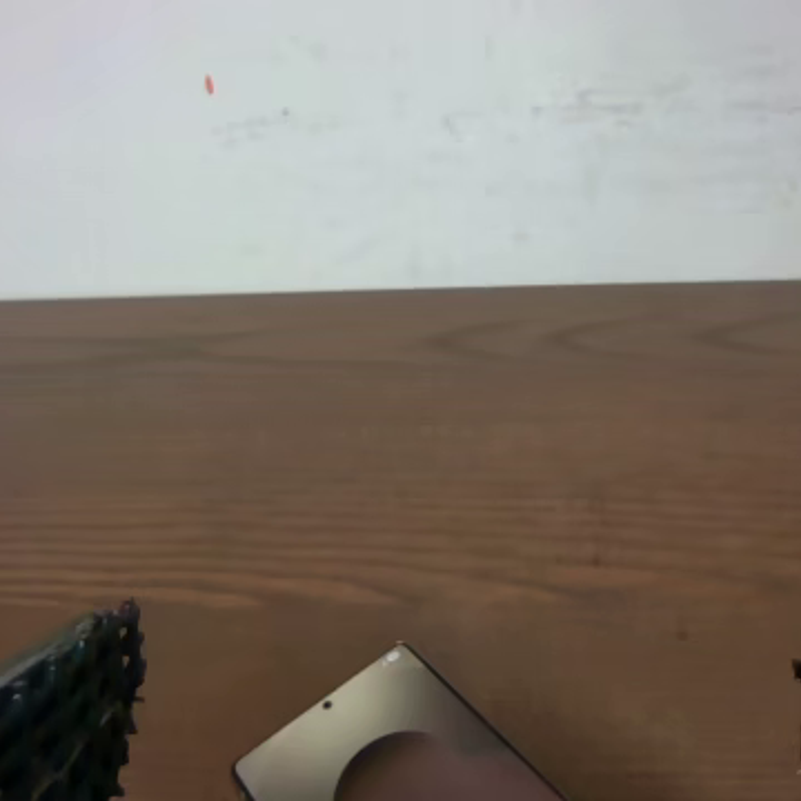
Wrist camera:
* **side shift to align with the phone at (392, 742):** left: 3 cm
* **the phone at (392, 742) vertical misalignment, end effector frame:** down: 14 cm
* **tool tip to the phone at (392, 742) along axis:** 10 cm
